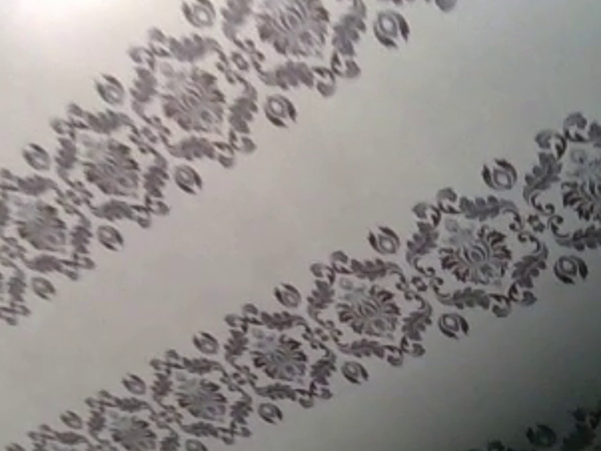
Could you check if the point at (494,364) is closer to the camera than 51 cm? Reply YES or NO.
YES

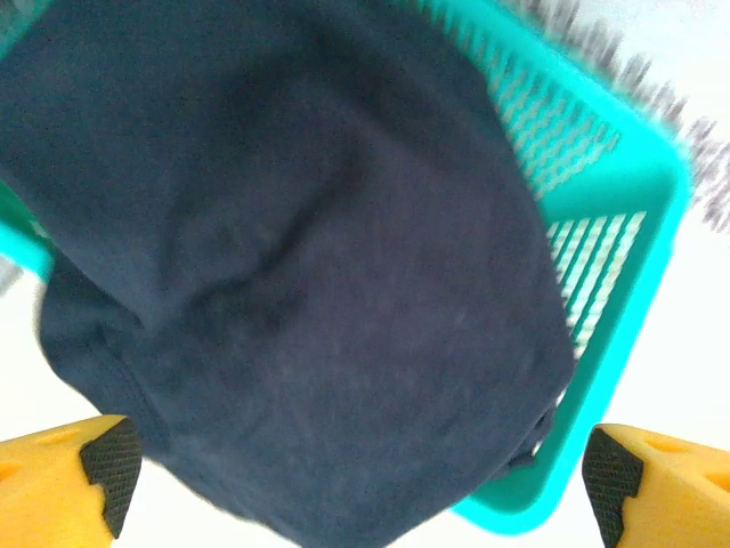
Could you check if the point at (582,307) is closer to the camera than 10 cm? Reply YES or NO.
NO

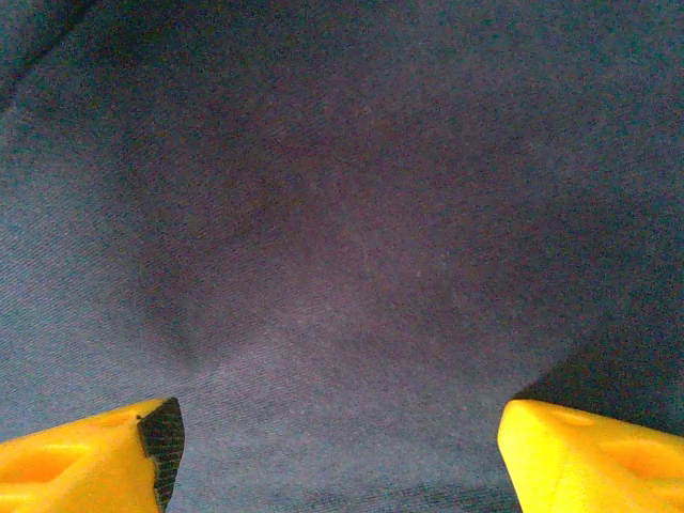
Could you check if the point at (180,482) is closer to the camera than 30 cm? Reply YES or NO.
YES

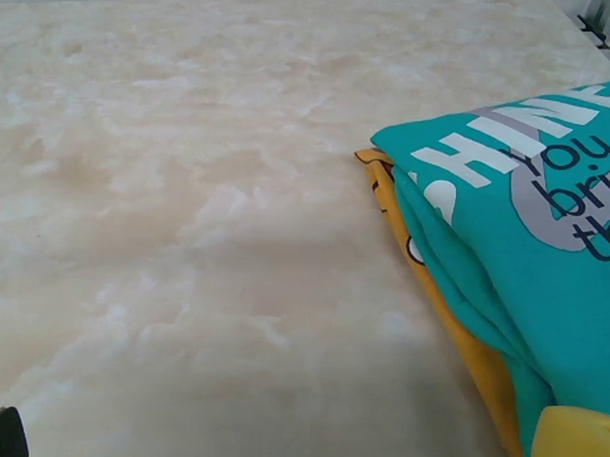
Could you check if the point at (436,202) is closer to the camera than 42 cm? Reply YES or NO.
YES

